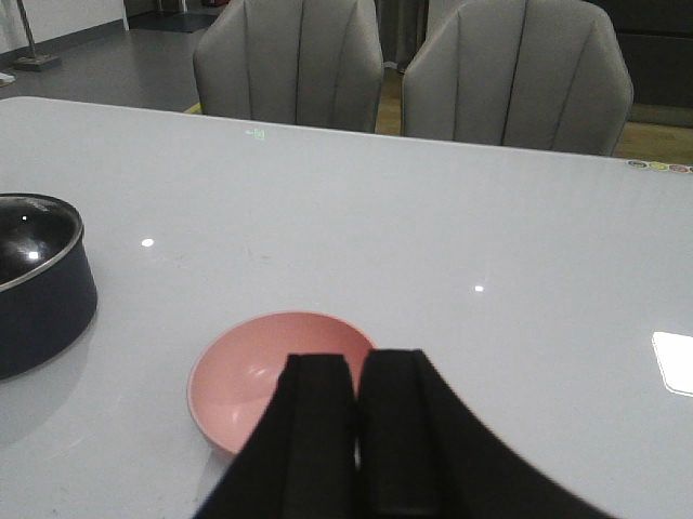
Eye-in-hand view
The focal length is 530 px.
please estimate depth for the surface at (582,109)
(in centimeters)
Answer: About 109.6cm.
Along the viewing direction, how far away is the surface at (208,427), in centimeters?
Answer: About 37.4cm.
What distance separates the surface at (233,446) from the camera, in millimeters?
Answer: About 372mm.
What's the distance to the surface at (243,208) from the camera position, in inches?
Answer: About 27.3in.
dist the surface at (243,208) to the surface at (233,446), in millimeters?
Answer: About 378mm.
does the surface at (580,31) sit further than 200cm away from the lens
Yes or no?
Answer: No.
